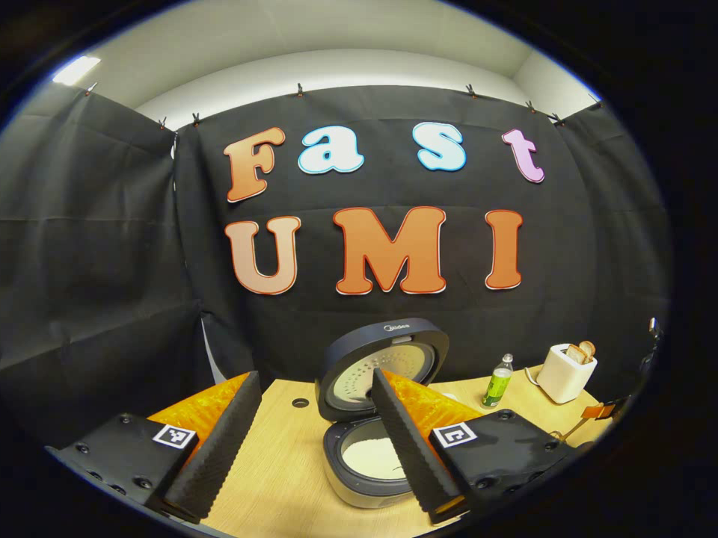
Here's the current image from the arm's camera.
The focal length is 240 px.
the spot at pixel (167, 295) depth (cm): 73
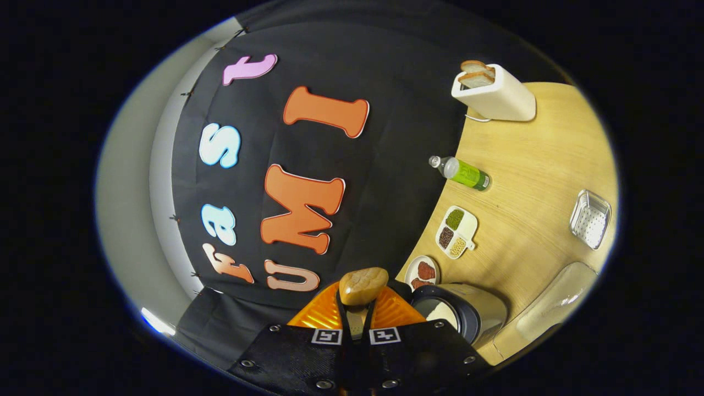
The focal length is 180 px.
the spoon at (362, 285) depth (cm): 10
